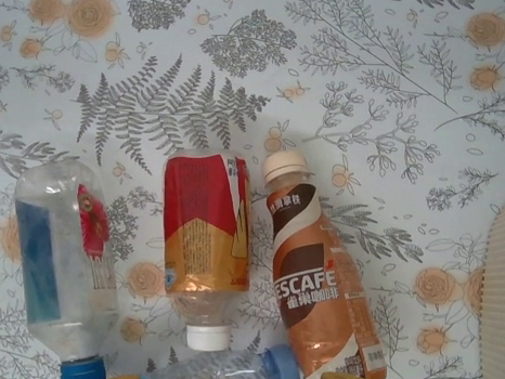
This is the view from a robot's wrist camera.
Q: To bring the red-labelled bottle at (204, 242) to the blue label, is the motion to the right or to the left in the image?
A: Left.
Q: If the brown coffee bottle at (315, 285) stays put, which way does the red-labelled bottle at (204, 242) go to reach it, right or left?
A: Right.
